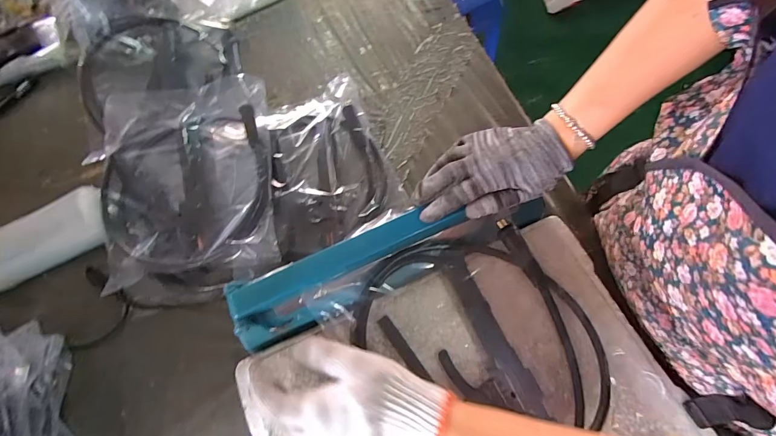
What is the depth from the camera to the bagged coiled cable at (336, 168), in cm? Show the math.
Opposite edges: (283, 105), (345, 239)
True size across the view ≈ 21.3 cm
Apparent size = √((345 − 283)² + (239 − 105)²) = 148 px
Focal length ≈ 370 px
Distance = focal length × true size / apparent size = 370 × 21.3 / 148 = 53.2 cm
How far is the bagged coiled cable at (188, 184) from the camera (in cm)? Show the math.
Opposite edges: (218, 78), (216, 289)
True size across the view ≈ 30.4 cm
Apparent size = √((218 − 216)² + (289 − 78)²) = 211 px
Distance = focal length × true size / apparent size = 370 × 30.4 / 211 = 53.3 cm
